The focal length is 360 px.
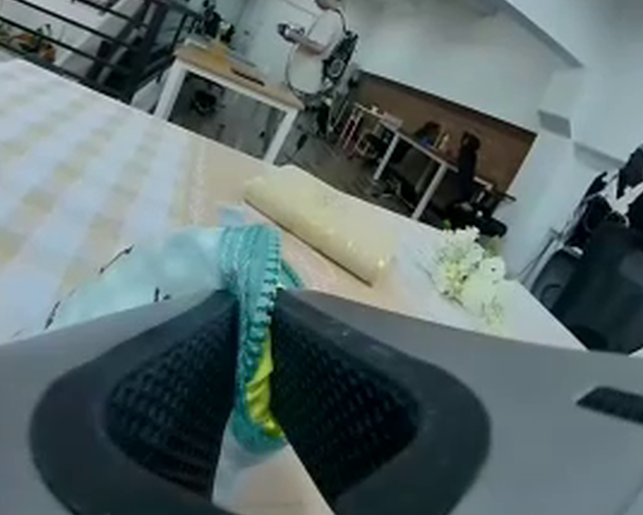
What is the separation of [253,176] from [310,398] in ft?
1.868

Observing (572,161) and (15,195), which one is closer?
(15,195)

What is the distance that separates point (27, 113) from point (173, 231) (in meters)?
0.283

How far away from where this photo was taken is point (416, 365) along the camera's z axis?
8.3 cm

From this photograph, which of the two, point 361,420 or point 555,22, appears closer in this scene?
point 361,420

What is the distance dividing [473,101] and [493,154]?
748mm

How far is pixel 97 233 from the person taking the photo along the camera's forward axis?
30.6 cm

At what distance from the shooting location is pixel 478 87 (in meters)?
4.075

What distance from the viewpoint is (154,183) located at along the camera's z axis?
1.427 ft

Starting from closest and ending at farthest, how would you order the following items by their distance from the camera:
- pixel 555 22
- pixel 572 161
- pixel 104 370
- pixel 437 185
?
pixel 104 370
pixel 555 22
pixel 572 161
pixel 437 185

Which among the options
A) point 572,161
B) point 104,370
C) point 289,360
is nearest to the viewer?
point 104,370

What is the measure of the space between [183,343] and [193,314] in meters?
0.014

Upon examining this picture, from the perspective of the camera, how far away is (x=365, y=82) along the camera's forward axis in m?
5.244

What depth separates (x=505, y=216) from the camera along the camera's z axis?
371.2 centimetres

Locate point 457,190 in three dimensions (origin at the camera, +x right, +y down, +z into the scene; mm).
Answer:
(1403, -625, 3737)

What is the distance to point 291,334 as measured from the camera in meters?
0.108

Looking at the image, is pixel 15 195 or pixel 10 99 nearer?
pixel 15 195

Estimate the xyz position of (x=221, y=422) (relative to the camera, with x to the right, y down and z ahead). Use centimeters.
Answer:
(-2.8, 5.2, 11.4)

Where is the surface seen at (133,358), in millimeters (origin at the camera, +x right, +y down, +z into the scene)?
(-39, 24, 76)

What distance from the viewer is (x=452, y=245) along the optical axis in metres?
0.602

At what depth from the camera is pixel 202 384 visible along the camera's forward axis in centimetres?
9.9

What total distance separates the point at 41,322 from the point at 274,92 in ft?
6.648

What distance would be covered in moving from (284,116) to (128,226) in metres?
1.844
